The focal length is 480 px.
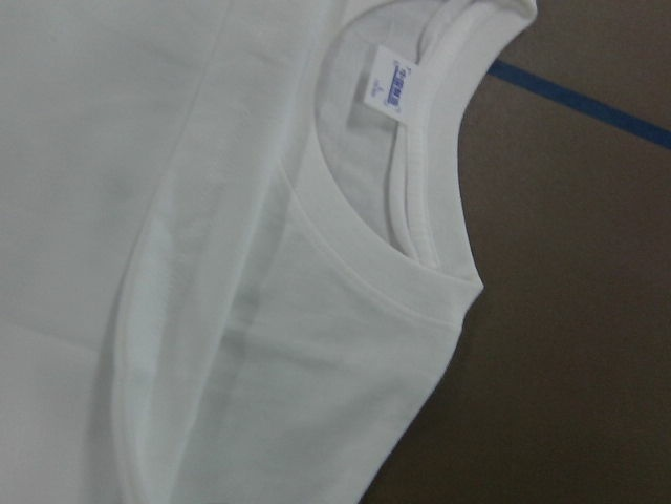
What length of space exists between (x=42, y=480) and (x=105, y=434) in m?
0.026

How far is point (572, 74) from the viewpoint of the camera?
25.8 cm

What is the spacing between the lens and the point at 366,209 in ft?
0.732

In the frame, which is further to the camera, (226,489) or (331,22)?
(331,22)

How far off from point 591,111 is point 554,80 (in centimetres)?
2.6

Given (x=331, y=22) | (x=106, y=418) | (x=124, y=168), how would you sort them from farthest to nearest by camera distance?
1. (x=331, y=22)
2. (x=124, y=168)
3. (x=106, y=418)

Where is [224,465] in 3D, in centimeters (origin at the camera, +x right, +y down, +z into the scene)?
(-4.4, 8.5, 19.3)

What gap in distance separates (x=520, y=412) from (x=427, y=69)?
0.550 ft

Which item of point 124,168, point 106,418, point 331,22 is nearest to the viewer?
point 106,418

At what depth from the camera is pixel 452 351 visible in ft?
0.707

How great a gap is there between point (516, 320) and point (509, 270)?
2.4 centimetres

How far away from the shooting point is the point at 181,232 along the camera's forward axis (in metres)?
0.205

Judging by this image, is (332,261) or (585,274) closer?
(332,261)

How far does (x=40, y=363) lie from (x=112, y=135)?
0.320 feet

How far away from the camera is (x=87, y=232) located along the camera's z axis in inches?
7.87

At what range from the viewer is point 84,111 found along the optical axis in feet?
0.685

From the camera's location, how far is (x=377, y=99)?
23.2cm

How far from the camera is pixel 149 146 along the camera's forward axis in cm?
21.1

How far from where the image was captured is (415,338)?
214 millimetres

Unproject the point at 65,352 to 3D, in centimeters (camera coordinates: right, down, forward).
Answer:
(-10.6, 4.0, 18.9)

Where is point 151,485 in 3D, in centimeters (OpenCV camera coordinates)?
(-7.1, 9.0, 18.5)

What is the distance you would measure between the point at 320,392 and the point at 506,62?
0.620ft

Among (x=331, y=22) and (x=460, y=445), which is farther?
(x=331, y=22)
